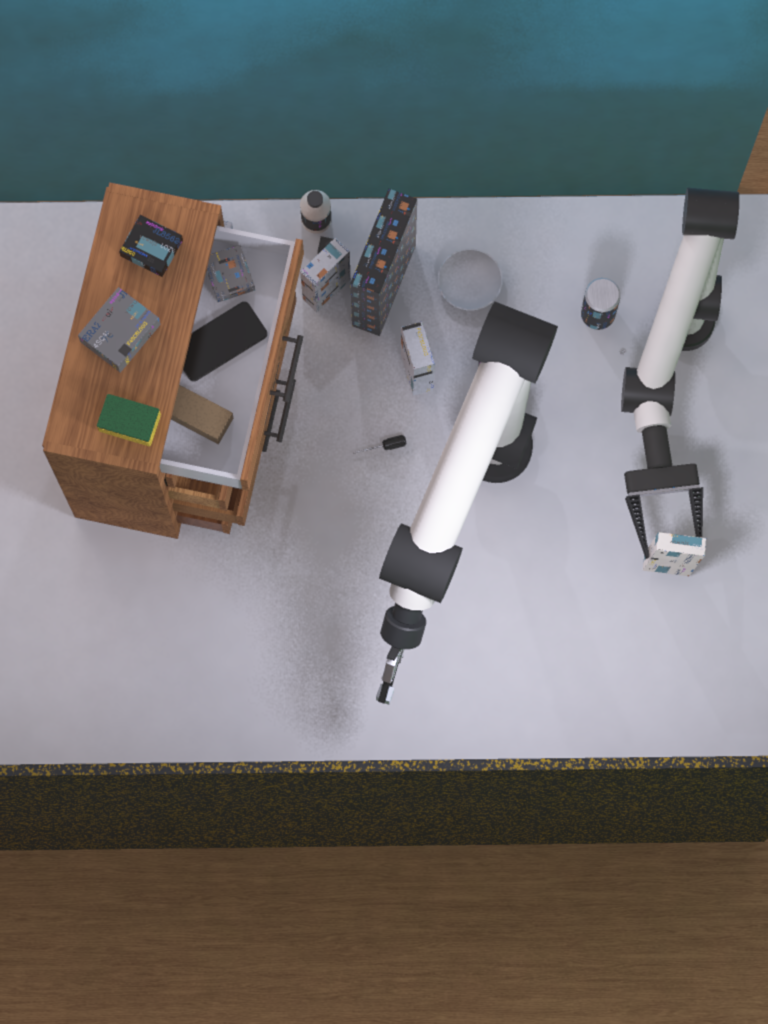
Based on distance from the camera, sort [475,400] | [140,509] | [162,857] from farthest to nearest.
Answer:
[162,857]
[140,509]
[475,400]

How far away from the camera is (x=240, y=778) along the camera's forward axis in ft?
16.105

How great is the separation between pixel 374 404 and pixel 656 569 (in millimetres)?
613

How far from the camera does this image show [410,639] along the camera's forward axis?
4738 millimetres

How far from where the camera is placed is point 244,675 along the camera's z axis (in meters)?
5.098

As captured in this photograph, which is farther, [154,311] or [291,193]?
[291,193]

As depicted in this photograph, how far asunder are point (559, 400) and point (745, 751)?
740 mm

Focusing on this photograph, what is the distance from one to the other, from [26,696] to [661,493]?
121.7 centimetres

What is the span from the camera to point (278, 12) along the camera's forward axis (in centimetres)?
528.9

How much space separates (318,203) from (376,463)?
496 millimetres

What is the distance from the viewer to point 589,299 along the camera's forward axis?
5.136 m

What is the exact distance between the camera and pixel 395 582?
467.3 cm

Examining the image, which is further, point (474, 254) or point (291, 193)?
point (291, 193)

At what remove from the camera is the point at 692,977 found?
5.903 metres

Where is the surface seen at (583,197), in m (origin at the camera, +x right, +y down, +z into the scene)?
(0.381, -0.600, 5.310)

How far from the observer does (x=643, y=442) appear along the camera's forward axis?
200.12 inches

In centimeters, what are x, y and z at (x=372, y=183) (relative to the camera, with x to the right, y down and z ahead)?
(-2.6, -73.3, 621.4)
